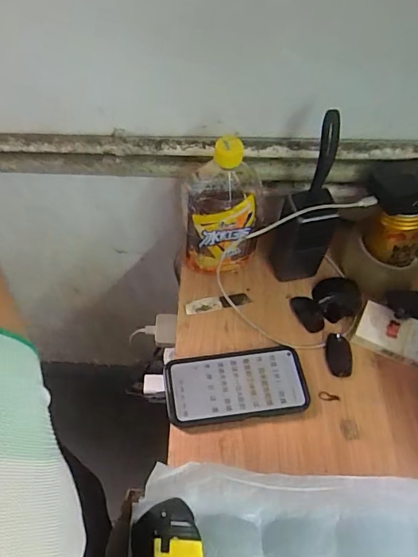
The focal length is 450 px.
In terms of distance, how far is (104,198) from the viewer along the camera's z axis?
63.7cm

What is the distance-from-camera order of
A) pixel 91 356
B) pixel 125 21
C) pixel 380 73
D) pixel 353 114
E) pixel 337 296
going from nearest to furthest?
pixel 125 21 → pixel 380 73 → pixel 353 114 → pixel 337 296 → pixel 91 356

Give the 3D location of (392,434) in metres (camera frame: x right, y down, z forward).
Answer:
(0.210, 0.181, 0.536)

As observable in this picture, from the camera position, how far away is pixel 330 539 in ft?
1.182

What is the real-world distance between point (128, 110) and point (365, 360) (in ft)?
1.371

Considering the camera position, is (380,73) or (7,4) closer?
(7,4)

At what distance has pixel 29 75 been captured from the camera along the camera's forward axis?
1.663ft

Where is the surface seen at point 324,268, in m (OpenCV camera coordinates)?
(0.156, -0.012, 0.633)

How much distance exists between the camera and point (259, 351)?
0.563m

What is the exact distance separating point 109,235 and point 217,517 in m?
0.483

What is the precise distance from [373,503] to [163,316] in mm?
383

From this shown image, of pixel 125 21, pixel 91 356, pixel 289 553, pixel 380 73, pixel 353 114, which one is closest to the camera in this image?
pixel 289 553

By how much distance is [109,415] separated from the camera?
49.68 inches

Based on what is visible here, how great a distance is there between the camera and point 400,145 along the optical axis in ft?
1.871

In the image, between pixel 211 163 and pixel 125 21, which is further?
pixel 211 163

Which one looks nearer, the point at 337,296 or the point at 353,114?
the point at 353,114

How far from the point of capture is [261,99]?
52.6 cm

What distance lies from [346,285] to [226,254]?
0.174 meters

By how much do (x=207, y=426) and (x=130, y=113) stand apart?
0.381m

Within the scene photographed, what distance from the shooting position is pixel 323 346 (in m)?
0.585

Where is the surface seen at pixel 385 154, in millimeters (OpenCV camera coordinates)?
(211, -149, 571)

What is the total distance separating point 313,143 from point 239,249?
6.03 inches

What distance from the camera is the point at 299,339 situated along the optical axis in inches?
23.21
